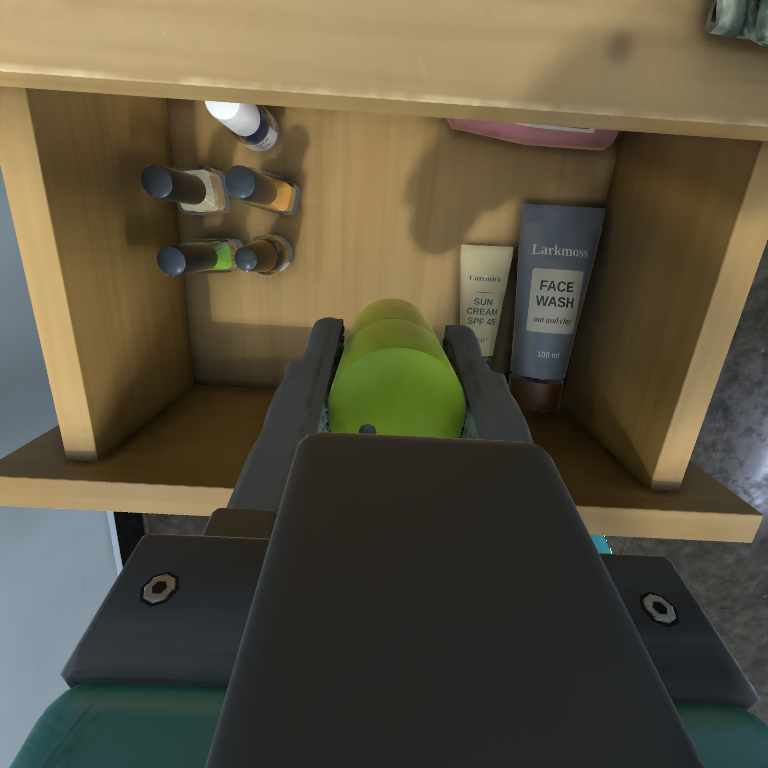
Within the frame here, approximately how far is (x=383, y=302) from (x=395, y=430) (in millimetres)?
79

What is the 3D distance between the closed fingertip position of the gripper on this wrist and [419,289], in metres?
0.156

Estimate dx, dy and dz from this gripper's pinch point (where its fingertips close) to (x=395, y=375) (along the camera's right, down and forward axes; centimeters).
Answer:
(-0.1, 1.5, -5.6)

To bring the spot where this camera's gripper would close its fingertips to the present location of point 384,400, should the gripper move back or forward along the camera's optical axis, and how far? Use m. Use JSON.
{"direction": "back", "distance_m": 0.053}

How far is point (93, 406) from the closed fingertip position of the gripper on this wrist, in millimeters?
166

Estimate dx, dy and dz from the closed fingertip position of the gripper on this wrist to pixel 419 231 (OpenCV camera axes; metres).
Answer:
(0.022, -0.092, 0.131)

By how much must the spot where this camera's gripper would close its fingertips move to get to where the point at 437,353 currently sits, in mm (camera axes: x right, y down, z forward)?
(11, 9, -51)

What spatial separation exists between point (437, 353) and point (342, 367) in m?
0.027

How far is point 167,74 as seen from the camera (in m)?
0.131

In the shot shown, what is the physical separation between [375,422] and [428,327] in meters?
0.053

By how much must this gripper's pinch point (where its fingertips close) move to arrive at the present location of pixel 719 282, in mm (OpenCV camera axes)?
(151, -29, 25)

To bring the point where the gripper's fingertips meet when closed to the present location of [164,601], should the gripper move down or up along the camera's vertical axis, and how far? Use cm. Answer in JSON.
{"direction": "down", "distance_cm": 4.6}

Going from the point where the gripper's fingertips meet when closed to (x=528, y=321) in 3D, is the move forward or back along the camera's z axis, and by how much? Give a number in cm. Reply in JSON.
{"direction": "forward", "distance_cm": 12.6}

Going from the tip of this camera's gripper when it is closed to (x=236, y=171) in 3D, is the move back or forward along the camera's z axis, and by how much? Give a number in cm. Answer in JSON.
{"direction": "forward", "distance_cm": 4.7}

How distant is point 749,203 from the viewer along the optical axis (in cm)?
18.1

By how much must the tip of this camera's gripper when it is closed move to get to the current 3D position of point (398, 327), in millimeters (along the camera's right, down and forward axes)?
(1, 0, -37)

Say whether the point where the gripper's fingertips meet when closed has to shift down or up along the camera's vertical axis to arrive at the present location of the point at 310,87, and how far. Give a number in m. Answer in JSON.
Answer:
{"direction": "up", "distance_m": 0.077}

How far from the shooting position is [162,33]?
0.127 metres

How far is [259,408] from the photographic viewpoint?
0.301 m

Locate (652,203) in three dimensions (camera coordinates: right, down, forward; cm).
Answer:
(15.6, -10.5, 24.2)
